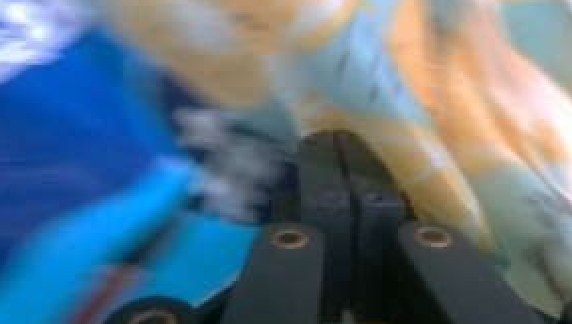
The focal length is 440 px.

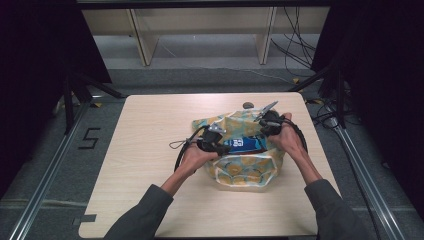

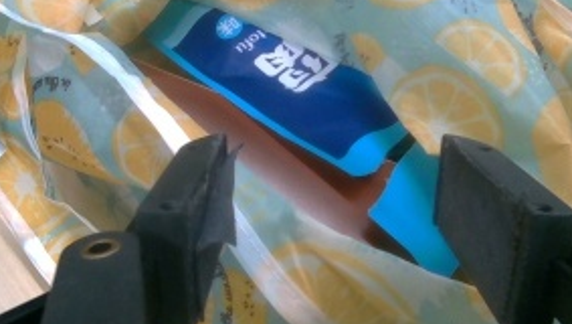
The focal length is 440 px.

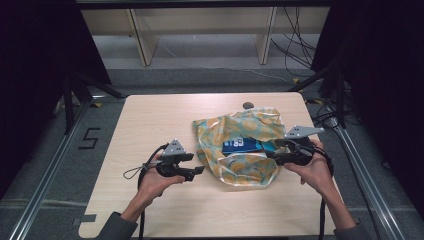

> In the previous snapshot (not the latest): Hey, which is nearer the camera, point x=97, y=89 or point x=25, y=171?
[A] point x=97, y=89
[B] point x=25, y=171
A
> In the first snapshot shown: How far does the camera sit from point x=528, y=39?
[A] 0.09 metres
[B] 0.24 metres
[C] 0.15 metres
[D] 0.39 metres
A
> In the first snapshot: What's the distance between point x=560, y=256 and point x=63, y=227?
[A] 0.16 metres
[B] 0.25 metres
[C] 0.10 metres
C
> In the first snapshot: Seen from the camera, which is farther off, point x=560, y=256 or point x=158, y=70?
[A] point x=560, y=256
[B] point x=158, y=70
B
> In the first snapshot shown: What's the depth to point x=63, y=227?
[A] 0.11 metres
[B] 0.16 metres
A
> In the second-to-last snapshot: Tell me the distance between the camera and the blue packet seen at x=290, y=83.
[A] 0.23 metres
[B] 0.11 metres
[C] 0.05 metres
A
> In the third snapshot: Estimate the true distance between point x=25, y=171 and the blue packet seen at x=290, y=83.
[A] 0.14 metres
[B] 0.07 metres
A
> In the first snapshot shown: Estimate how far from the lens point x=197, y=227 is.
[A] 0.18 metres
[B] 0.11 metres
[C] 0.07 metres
B
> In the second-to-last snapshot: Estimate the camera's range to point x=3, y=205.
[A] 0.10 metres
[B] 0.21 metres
B
